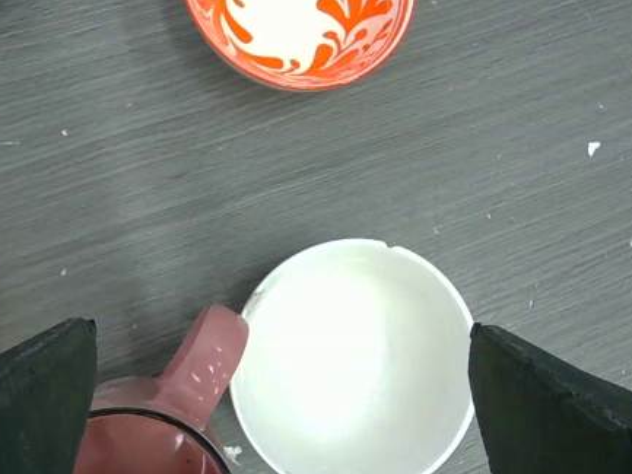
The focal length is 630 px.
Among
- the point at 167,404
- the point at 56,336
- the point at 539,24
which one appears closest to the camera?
the point at 56,336

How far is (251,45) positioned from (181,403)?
196 mm

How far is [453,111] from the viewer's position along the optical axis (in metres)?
0.374

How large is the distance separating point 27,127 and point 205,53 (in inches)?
4.01

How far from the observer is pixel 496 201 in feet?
1.225

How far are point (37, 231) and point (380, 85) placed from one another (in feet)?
0.668

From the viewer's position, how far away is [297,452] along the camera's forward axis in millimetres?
289

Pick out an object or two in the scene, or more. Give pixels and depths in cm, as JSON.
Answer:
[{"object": "grey wood-grain table", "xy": [623, 121], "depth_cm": 39.8}, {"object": "plain white round bowl", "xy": [353, 368], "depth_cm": 33.4}]

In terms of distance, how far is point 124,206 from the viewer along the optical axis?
0.328 metres

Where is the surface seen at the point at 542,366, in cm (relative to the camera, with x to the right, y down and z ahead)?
(4.0, 2.3, 11.2)

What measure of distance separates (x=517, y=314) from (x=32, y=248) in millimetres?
269

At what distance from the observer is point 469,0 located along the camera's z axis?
384mm

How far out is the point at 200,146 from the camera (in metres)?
0.340

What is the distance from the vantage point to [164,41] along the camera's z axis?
1.121 ft

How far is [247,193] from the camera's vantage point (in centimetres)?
34.2

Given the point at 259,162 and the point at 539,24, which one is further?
the point at 539,24

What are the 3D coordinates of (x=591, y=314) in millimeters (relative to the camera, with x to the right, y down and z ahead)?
(163, 46, 378)

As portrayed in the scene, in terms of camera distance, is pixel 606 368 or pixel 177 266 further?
pixel 606 368
